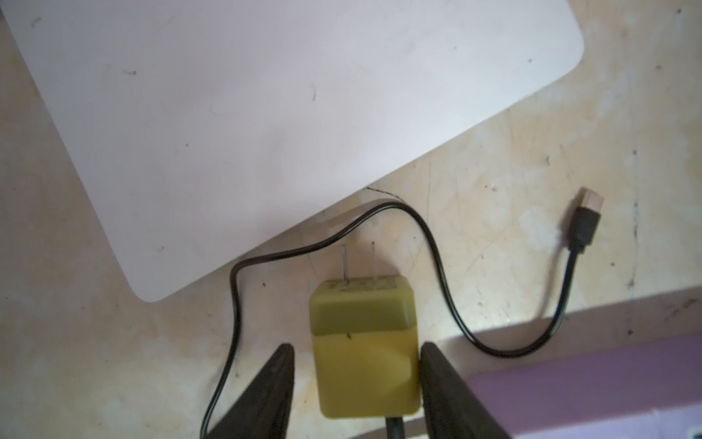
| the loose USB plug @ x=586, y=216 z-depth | 4.1 inches |
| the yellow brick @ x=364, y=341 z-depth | 3.5 inches |
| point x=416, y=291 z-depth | 4.6 inches |
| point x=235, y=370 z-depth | 4.9 inches |
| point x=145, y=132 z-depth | 4.2 inches |
